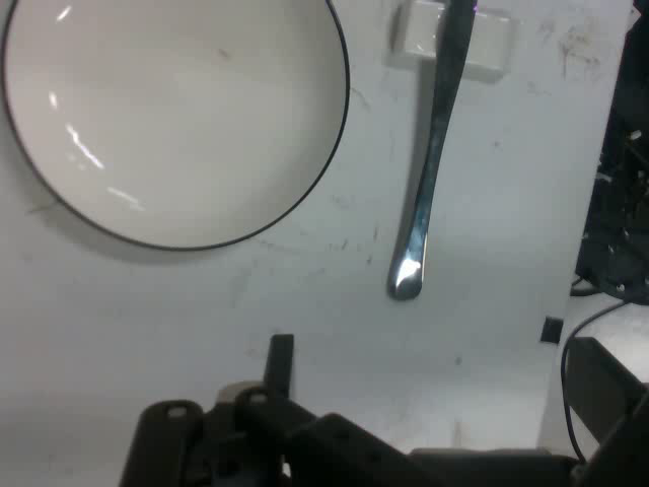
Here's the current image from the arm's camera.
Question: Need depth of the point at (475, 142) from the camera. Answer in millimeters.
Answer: 384

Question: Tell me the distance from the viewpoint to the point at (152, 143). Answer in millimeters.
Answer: 348

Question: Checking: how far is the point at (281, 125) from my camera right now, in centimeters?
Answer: 35.8

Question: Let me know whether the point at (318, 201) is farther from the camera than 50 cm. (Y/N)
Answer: N

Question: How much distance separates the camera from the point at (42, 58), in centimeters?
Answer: 32.4

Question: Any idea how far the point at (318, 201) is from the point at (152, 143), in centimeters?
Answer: 10.2

